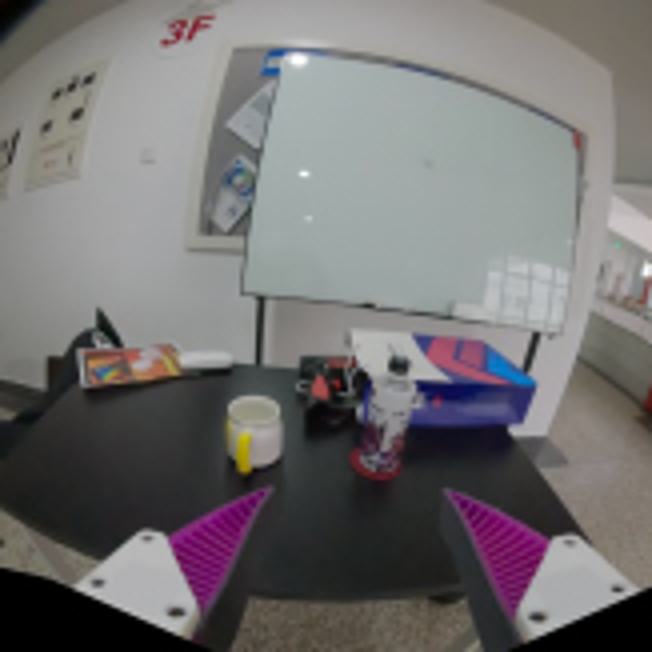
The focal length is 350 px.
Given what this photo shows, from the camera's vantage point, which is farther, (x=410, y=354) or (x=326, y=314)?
(x=326, y=314)

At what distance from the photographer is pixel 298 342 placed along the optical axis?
1605 millimetres

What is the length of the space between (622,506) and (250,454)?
225.4 cm

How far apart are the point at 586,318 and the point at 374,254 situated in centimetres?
146.2

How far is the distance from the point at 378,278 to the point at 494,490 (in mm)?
763

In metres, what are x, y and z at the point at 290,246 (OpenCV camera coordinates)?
(-0.116, -0.255, 1.089)

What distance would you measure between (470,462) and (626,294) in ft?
17.526

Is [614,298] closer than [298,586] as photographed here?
No

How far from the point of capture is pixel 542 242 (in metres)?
1.109

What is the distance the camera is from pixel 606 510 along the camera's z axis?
4.294 feet

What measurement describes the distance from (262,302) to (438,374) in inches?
29.56

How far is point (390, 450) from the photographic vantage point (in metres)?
0.503

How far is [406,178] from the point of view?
3.460ft

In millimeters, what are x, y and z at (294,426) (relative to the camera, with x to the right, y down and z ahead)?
(-62, 185, 635)

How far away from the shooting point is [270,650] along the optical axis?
0.722m

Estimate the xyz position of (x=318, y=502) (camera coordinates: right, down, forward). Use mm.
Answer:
(-16, 248, 454)

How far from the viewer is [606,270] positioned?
375.3 centimetres

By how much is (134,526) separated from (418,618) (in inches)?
42.71

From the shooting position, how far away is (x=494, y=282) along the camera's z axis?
3.709 ft

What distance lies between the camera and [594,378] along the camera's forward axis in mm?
3438

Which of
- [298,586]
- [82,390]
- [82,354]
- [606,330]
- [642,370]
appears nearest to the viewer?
[298,586]

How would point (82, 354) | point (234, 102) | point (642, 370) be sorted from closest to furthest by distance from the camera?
point (82, 354) → point (234, 102) → point (642, 370)

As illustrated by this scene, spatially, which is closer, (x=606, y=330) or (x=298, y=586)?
(x=298, y=586)
